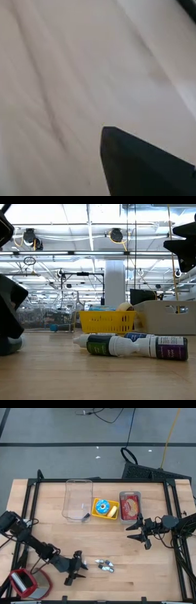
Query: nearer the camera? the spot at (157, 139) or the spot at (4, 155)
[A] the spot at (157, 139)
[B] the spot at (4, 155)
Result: B
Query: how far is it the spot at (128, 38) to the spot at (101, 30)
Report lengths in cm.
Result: 1.5 cm.
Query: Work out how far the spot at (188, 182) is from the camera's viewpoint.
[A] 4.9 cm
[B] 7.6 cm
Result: B
